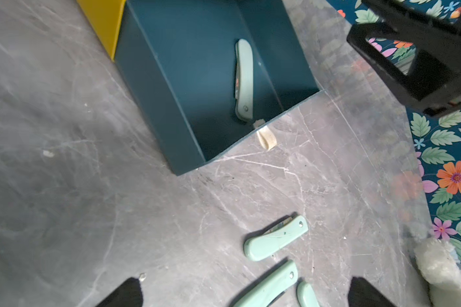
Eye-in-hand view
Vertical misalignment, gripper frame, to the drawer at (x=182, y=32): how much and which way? up: 99 mm
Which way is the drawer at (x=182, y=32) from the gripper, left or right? left
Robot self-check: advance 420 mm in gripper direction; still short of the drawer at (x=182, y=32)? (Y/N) N
